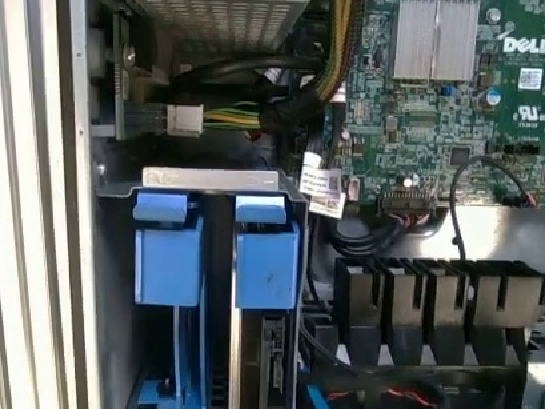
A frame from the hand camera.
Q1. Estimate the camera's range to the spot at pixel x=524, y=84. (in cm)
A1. ~30.7 centimeters

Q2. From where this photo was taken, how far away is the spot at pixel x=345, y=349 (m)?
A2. ~0.244 meters

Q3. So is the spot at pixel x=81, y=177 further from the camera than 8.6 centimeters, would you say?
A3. yes

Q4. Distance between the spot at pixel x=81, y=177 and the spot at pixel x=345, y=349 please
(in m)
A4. ~0.150 meters

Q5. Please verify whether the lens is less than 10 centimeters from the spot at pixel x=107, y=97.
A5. no

